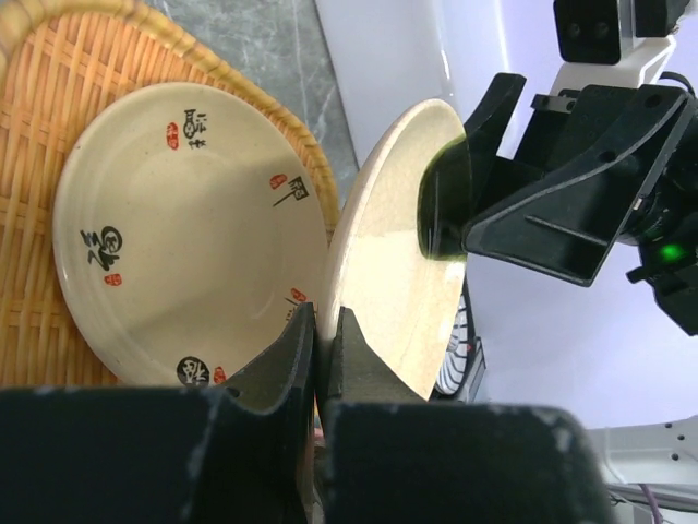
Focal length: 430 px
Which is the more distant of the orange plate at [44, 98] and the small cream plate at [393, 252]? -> The small cream plate
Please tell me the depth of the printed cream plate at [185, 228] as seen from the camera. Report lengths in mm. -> 198mm
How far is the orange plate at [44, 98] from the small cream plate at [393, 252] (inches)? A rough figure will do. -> 6in
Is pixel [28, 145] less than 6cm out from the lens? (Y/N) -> N
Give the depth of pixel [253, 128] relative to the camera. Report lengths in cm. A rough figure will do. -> 23cm
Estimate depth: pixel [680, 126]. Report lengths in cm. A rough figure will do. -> 20cm
